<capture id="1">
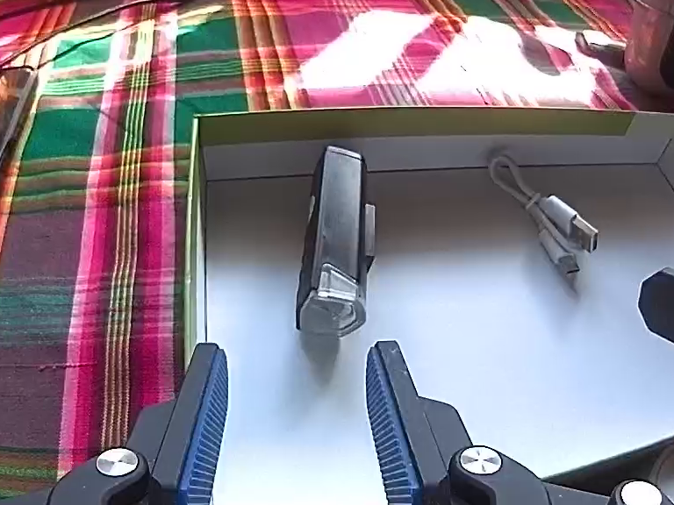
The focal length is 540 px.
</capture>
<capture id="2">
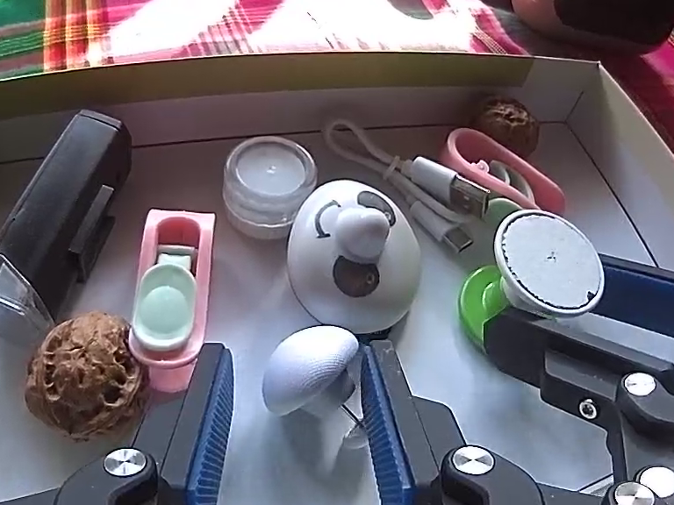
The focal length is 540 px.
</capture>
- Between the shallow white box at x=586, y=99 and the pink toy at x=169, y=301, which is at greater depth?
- the shallow white box
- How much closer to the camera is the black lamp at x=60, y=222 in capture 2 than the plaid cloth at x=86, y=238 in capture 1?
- 8.1 cm
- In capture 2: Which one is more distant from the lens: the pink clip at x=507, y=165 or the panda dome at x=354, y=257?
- the pink clip
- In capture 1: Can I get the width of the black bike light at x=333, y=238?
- 2.3 cm
